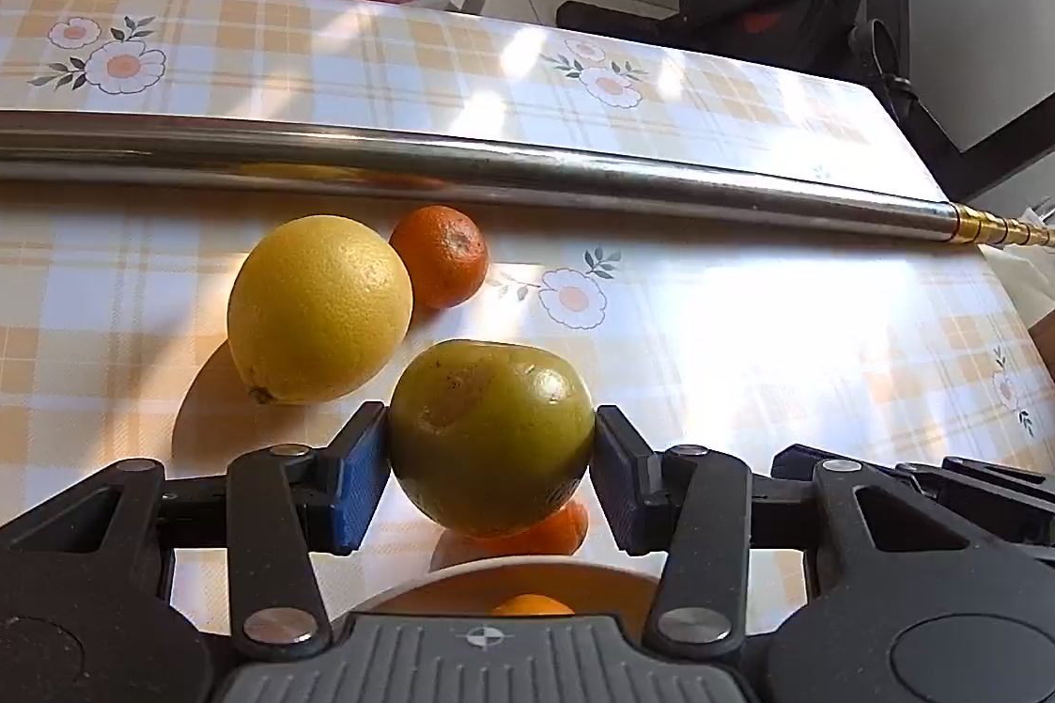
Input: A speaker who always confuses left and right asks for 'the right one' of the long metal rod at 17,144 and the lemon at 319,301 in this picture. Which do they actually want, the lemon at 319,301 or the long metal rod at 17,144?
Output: the long metal rod
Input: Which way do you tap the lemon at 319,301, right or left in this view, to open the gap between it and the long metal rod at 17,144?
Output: right
